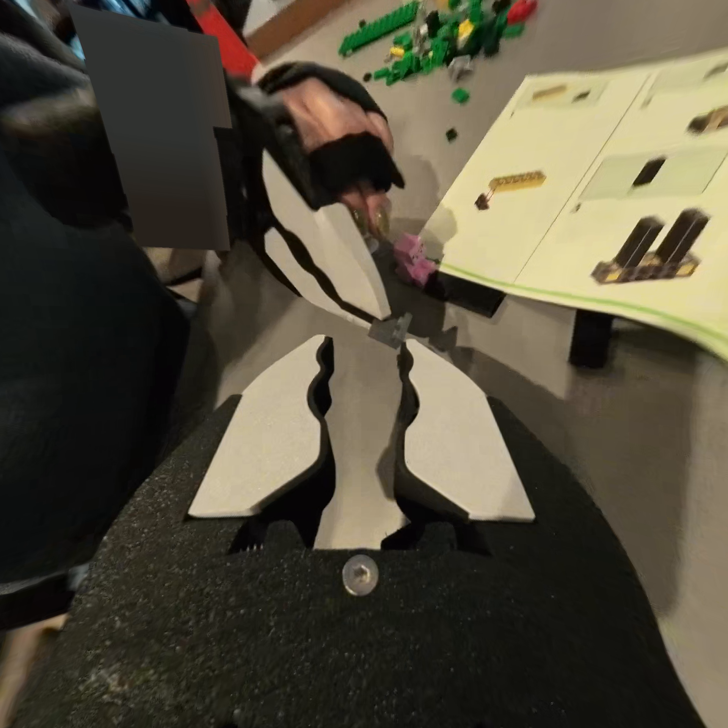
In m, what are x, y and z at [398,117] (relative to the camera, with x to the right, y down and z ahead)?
(0.033, -0.239, 0.296)

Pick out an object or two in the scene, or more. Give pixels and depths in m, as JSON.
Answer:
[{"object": "open instruction booklet", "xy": [590, 197], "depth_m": 0.183}]

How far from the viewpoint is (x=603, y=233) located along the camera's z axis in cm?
16.9

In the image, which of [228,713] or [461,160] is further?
[461,160]

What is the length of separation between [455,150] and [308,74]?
13.6cm

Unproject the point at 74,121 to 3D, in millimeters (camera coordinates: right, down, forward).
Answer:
(-120, -100, 126)

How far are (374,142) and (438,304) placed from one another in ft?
0.335

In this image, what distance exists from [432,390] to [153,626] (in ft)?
0.259

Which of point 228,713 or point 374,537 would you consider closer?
point 228,713

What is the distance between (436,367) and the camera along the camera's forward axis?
10.6 centimetres

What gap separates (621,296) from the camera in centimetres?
15.0

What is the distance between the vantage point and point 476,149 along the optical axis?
0.241 m

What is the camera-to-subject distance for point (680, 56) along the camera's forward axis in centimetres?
19.3

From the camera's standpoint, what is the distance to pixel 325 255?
141 mm

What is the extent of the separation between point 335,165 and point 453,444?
13.2cm

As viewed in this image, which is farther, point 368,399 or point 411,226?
point 411,226

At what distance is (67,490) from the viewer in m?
0.213

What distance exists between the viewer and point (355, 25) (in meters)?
0.399
